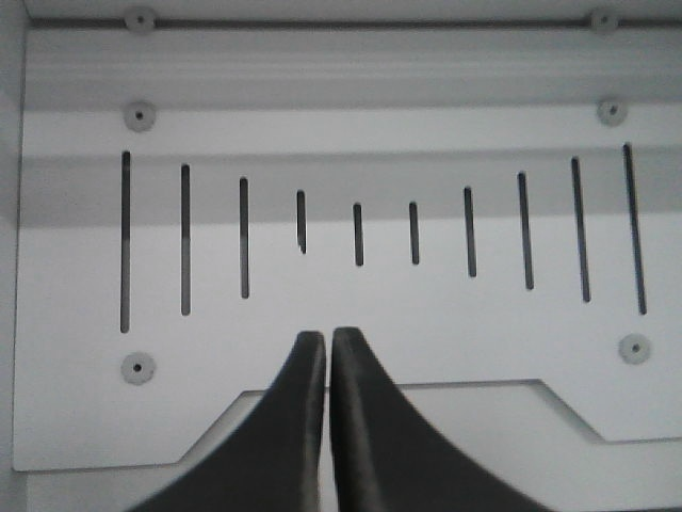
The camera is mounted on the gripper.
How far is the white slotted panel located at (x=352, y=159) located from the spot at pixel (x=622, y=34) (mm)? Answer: Roughly 542 millimeters.
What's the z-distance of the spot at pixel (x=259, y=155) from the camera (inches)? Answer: 35.7 inches from the camera.
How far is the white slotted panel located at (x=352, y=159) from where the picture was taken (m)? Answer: Around 0.917 meters.
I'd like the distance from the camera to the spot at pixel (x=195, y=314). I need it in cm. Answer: It's roughly 86.8 centimeters from the lens.
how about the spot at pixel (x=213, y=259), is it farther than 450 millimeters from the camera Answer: yes
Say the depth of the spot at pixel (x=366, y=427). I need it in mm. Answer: Somewhere near 78 millimeters.
